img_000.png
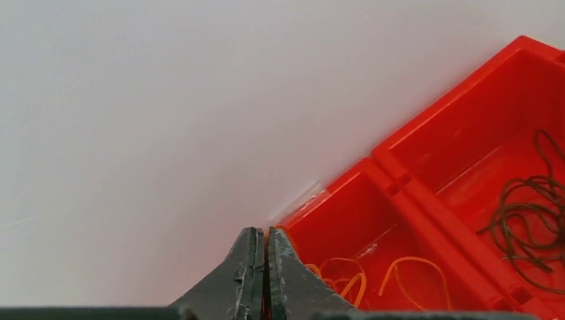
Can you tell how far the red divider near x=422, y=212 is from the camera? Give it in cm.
23.0 cm.
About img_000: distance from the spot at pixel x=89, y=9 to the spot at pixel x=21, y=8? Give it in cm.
2.4 cm.
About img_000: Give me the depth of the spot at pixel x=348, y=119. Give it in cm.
25.8 cm.
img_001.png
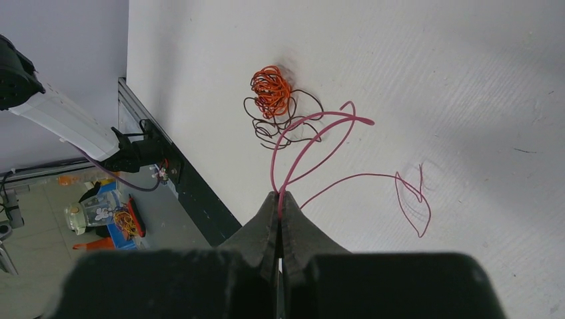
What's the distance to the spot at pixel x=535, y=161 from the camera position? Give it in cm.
22.2 cm.
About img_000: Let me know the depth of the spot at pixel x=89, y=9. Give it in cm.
16.8 cm.
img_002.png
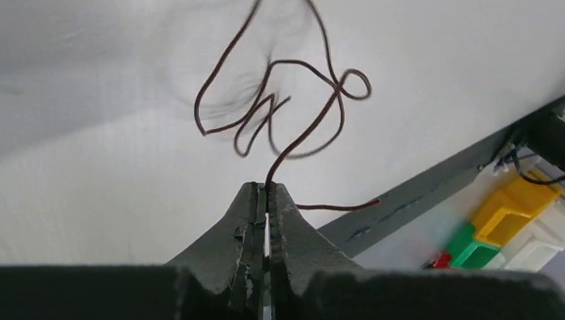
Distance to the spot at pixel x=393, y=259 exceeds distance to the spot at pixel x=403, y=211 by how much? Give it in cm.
18.9 cm.
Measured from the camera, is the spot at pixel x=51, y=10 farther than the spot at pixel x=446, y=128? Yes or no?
No.
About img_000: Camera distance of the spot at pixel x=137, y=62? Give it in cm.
18.8 cm.
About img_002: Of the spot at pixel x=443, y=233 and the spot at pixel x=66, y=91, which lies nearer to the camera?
The spot at pixel x=66, y=91.
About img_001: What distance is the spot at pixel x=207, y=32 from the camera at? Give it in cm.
49.1 cm.
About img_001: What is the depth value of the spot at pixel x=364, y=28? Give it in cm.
29.8 cm.
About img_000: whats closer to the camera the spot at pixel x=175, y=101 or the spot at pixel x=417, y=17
The spot at pixel x=175, y=101.
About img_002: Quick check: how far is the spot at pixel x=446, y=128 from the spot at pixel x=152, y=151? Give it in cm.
31.9 cm.
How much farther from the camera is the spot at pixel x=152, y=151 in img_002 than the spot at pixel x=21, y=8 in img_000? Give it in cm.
3.9 cm.
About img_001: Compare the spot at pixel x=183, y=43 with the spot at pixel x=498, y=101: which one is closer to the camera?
The spot at pixel x=498, y=101.
